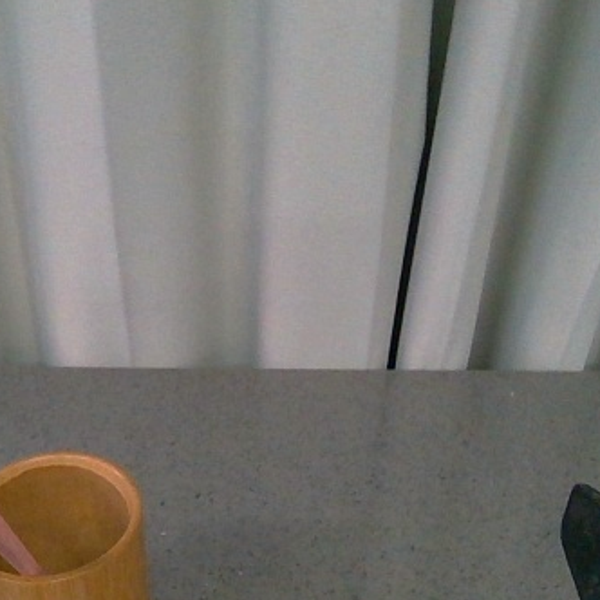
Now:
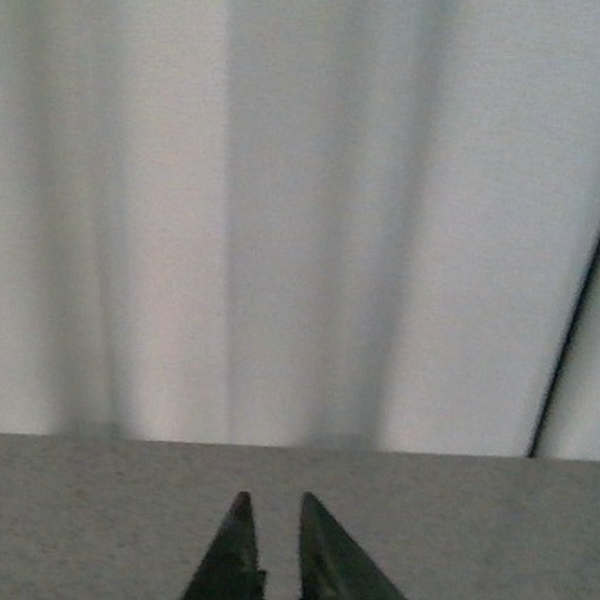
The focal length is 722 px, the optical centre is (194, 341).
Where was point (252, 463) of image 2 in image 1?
[148, 384]
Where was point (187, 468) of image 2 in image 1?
[96, 384]
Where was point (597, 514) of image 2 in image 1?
[428, 401]
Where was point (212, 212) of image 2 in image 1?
[98, 161]
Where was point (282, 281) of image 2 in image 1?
[163, 220]
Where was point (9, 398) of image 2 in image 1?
out of view
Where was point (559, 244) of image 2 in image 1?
[375, 179]
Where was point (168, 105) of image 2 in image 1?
[56, 75]
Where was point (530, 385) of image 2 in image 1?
[374, 302]
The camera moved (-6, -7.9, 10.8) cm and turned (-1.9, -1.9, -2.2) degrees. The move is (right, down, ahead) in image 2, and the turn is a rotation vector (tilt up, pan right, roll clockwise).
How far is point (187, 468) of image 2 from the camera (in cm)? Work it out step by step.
Match in image 1: (96, 384)
Lens distortion: small
With the camera's turn undone = (96, 384) rotated by (1.9, 1.9, 2.2) degrees = (119, 357)
Disparity in y = 357 − 468 = -111 px
Pixels from centre = 357 − 341 = 16 px
Depth = (focal length × move down − pixels from centre × move ahead) ÷ disparity = (722 × (-7.9) − 16 × 10.8) ÷ (-111) = (-5703.8 − 172.8) ÷ (-111) = -5876.6 ÷ (-111) = 52.9 cm
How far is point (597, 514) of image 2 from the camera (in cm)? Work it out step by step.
Match in image 1: (428, 401)
Lens distortion: small
With the camera's turn undone = (428, 401) rotated by (1.9, 1.9, 2.2) degrees = (452, 387)
Disparity in x = 452 − 597 = -145 px
Pixels from centre = 452 − 194 = 258 px
Depth = (focal length × move right − pixels from centre × move ahead) ÷ disparity = (722 × (-6) − 258 × 10.8) ÷ (-145) = (-4332 − 2786.4) ÷ (-145) = -7118.4 ÷ (-145) = 49.1 cm
